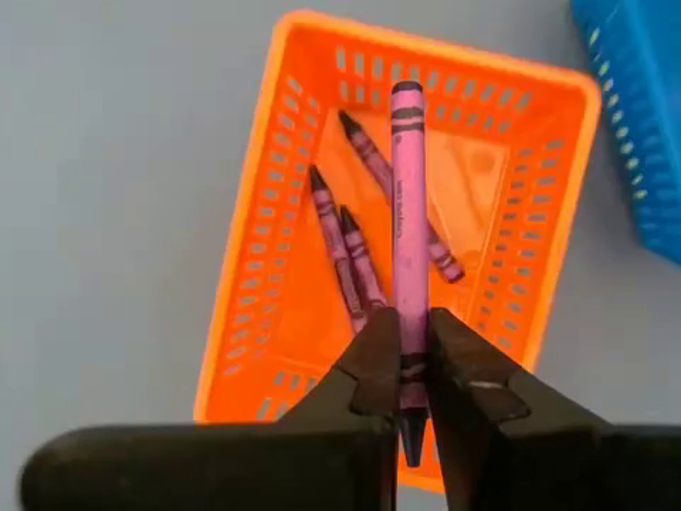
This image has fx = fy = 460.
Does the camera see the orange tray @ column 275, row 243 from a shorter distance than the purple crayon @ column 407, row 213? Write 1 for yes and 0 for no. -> 0
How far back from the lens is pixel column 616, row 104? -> Around 18.5 cm.
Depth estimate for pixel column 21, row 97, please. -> Approximately 22.9 cm.
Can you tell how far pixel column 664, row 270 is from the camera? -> Around 20.3 cm.
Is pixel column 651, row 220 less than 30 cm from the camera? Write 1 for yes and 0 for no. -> 1
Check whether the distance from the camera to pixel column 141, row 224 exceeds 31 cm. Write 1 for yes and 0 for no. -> 0
